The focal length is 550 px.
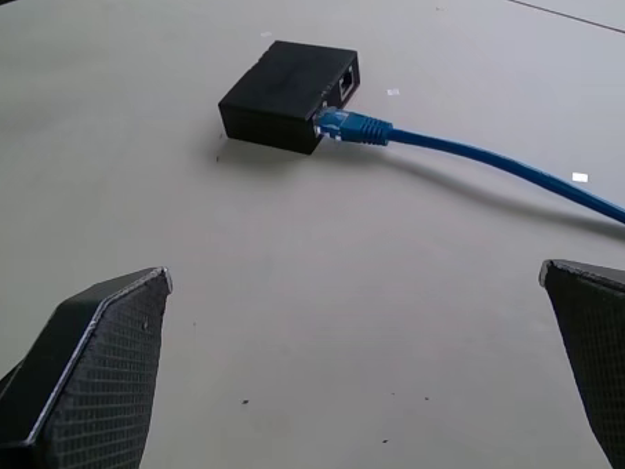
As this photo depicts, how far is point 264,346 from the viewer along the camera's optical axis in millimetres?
176

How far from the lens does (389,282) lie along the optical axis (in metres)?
0.19

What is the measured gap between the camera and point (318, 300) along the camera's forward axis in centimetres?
19.1

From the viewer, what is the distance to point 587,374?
0.09 m

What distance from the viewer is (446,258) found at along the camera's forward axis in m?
0.19

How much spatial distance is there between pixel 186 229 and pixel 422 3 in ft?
0.66

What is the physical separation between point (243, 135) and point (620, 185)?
160 millimetres

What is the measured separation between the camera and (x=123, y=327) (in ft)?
0.26

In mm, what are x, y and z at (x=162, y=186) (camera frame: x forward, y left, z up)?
(248, 68, 21)

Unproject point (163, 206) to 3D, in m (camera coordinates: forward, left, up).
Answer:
(0.240, 0.066, 0.012)

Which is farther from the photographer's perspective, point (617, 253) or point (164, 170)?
point (164, 170)

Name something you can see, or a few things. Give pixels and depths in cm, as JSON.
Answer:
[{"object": "box", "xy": [286, 95], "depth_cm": 24.5}, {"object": "plug", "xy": [351, 130], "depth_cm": 23.4}]

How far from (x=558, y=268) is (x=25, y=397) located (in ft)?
0.28

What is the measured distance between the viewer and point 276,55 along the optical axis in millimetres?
268

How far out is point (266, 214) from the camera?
0.23 metres

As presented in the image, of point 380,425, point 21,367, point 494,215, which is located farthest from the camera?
point 494,215

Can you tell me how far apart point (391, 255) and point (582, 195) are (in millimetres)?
73

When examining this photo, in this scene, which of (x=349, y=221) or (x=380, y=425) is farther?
(x=349, y=221)
